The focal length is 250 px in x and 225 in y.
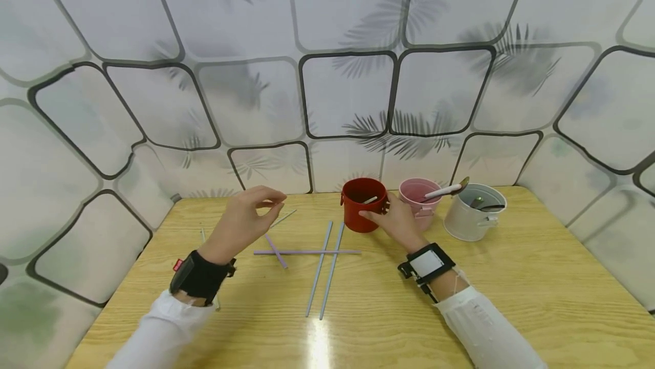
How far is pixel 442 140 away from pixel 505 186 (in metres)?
0.288

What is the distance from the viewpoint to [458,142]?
0.604 meters

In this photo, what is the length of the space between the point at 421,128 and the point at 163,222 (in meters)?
0.698

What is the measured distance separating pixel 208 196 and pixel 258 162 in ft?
0.726

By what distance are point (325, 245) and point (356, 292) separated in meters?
0.130

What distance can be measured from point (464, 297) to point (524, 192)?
479mm

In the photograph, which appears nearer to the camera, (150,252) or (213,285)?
(213,285)

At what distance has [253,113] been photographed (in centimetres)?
52.1

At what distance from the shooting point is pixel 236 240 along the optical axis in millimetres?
354

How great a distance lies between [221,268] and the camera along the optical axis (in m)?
0.350

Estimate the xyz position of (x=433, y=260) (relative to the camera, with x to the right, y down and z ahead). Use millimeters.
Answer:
(175, 139, 401)

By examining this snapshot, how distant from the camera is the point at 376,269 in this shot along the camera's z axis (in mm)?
517

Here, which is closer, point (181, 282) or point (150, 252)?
point (181, 282)

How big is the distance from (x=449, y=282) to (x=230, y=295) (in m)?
0.400

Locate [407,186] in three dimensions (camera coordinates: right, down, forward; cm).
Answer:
(19.5, 0.6, 59.0)

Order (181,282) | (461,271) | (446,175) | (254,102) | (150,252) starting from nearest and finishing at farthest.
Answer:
(181,282) < (461,271) < (254,102) < (150,252) < (446,175)

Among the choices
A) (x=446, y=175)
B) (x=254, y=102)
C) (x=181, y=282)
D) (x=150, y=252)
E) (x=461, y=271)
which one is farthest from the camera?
(x=446, y=175)

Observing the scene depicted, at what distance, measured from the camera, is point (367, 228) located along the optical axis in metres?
0.572

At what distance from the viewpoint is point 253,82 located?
0.480 m

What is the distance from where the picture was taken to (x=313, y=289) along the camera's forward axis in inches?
19.07

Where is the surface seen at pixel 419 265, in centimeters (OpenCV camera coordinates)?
(15.4, 15.0, 40.7)

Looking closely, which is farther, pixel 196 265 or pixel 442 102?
pixel 442 102

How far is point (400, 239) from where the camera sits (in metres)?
0.443
